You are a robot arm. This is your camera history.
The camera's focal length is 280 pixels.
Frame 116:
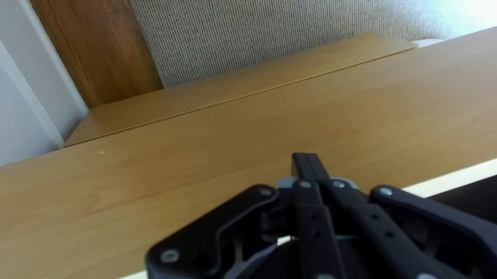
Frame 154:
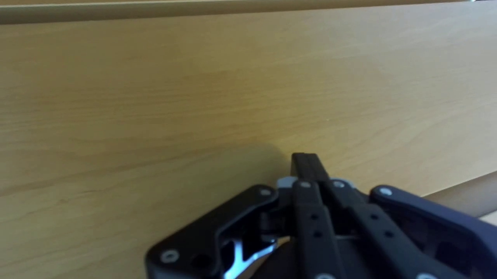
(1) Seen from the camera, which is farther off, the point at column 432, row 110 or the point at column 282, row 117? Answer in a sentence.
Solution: Given the point at column 432, row 110 and the point at column 282, row 117, the farther one from the lens is the point at column 432, row 110.
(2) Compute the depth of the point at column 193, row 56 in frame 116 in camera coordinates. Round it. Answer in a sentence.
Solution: The point at column 193, row 56 in frame 116 has a depth from the camera of 31 inches.
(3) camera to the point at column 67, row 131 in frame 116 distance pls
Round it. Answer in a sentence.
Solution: The camera is separated from the point at column 67, row 131 in frame 116 by 28 inches.
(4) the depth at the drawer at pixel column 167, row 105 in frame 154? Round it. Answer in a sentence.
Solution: Seen from the camera, the drawer at pixel column 167, row 105 in frame 154 lies at a depth of 7 inches.
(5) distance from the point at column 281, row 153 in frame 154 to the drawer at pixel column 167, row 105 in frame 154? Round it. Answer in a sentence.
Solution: The vector from the point at column 281, row 153 in frame 154 to the drawer at pixel column 167, row 105 in frame 154 has a length of 3 inches.
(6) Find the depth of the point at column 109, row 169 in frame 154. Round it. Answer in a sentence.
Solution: The point at column 109, row 169 in frame 154 lies at roughly 6 inches from the camera.
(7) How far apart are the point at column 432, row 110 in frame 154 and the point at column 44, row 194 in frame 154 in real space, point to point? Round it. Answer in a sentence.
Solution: The estimated distance from the point at column 44, row 194 in frame 154 to the point at column 432, row 110 in frame 154 is 11 inches.
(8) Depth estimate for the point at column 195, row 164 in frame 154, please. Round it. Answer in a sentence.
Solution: From the lens, the point at column 195, row 164 in frame 154 is about 7 inches away.
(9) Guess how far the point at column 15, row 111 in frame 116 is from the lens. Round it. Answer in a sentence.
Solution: The distance from the camera to the point at column 15, row 111 in frame 116 comes out to 23 inches.
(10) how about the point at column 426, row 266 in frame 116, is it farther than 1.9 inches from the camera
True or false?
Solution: true
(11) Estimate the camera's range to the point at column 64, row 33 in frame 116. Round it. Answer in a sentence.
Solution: Judging by eye, the point at column 64, row 33 in frame 116 is 28 inches from the camera.
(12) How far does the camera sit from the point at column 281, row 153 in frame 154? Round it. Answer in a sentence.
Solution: From the lens, the point at column 281, row 153 in frame 154 is about 7 inches away.
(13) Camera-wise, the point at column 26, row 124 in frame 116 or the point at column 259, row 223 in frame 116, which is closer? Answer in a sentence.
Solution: Comparing how far the point at column 26, row 124 in frame 116 and the point at column 259, row 223 in frame 116 are from the camera, the nearer is the point at column 259, row 223 in frame 116.
